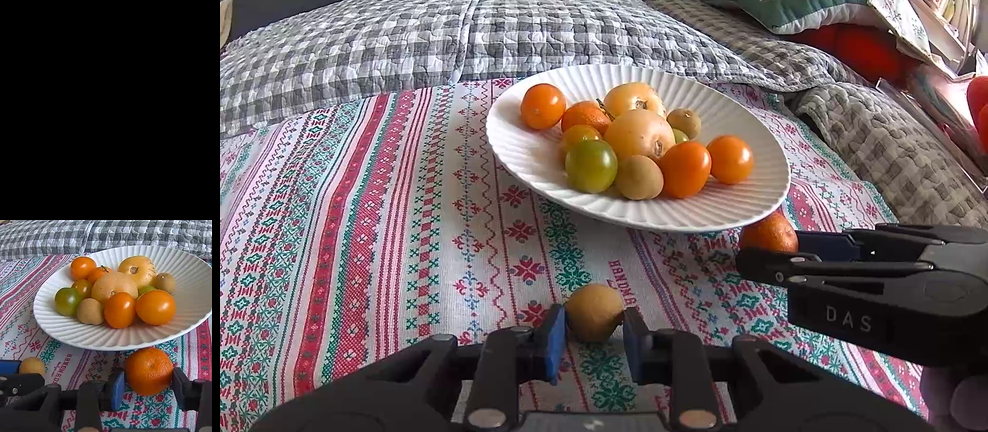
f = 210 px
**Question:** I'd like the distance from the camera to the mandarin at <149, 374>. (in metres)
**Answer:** 0.129

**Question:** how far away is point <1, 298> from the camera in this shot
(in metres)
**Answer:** 0.329

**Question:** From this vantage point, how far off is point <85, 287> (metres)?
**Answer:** 0.231

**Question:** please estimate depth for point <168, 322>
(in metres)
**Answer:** 0.182

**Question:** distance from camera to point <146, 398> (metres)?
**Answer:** 0.161

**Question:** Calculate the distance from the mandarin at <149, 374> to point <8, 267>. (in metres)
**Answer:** 0.439

